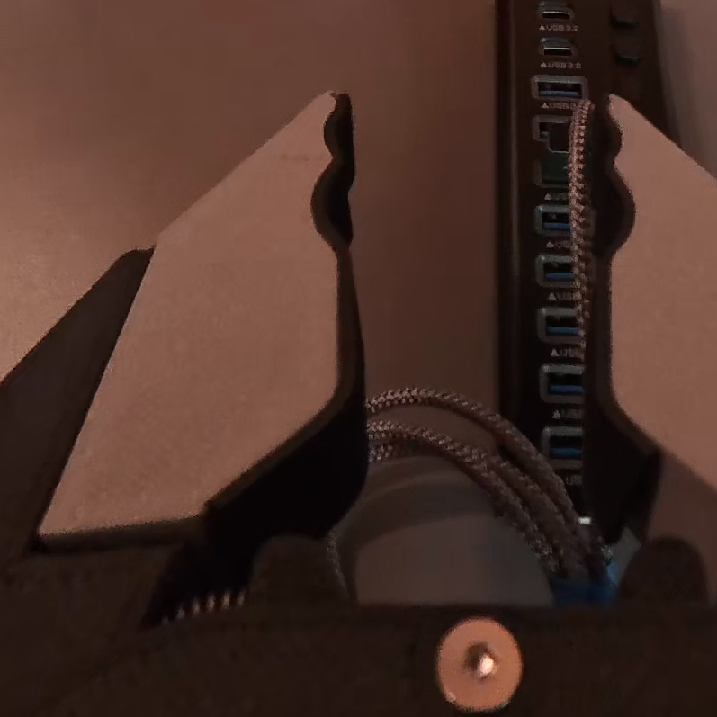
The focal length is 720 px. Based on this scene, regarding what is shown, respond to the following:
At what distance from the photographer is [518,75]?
0.611 ft

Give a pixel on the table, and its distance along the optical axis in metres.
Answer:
(79, 4), 0.235 metres

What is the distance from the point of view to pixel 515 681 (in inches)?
2.23

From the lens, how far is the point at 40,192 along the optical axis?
8.60 inches

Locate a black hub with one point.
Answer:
(580,14)

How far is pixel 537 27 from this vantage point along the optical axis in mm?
189

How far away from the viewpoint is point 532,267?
0.572 ft

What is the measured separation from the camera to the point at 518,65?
0.614 ft

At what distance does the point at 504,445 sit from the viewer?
6.51 inches

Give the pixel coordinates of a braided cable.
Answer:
(580, 201)
